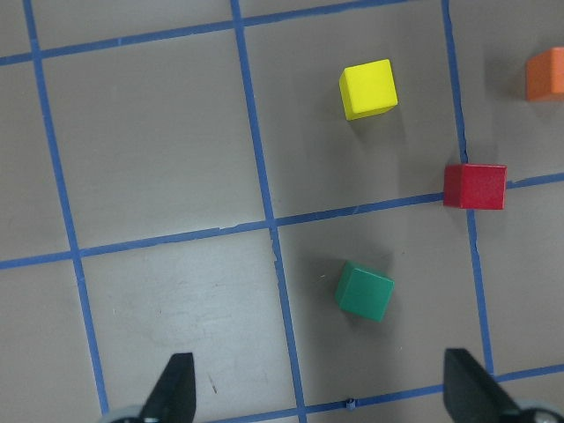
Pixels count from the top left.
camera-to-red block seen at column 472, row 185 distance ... 44.7 centimetres
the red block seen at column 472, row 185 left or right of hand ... right
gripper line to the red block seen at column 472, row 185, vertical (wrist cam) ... 5.5 centimetres up
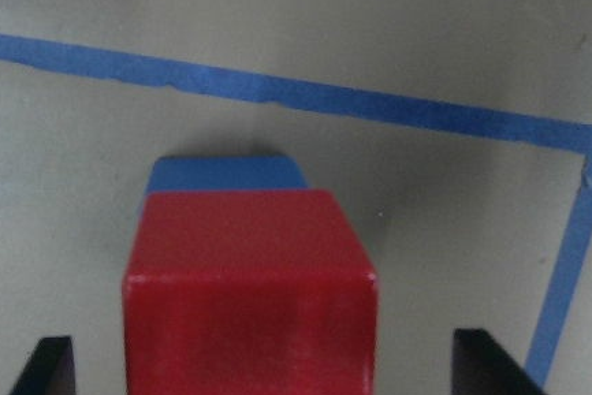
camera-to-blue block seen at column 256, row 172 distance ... 19.9 centimetres
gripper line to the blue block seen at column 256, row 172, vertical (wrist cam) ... 3.6 centimetres up
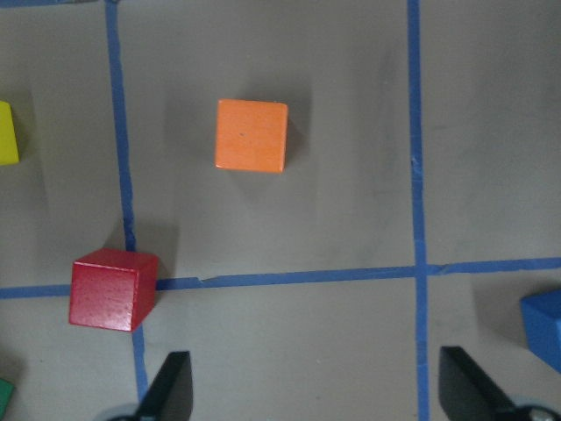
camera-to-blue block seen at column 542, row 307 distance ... 32.8 centimetres
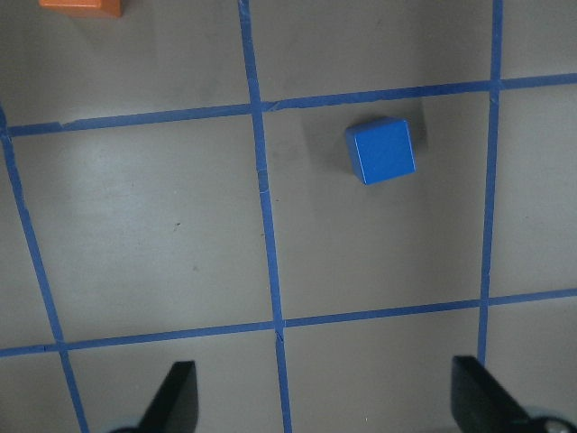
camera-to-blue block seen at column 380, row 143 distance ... 37.6 centimetres
